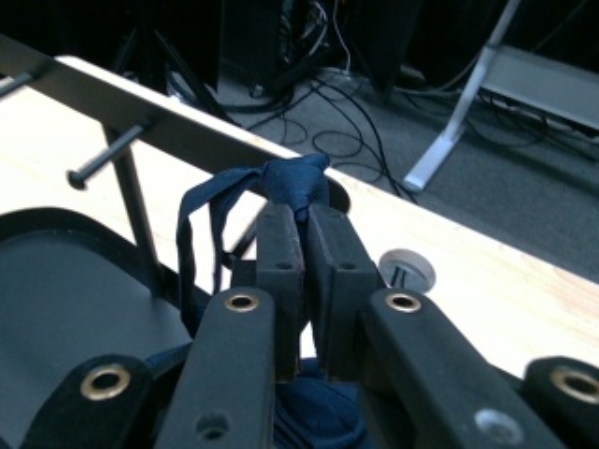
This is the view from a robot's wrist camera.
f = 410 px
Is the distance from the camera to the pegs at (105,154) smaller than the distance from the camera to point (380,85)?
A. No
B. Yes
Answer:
B.
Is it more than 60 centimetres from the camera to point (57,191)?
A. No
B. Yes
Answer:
A.
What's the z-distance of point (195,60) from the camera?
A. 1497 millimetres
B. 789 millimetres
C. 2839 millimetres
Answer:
A.
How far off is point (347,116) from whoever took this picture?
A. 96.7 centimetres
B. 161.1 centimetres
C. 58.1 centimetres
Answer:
B.
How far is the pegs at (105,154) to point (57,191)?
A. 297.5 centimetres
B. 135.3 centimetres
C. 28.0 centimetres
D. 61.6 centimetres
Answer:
C.
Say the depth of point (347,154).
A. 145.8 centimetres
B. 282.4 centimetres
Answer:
A.
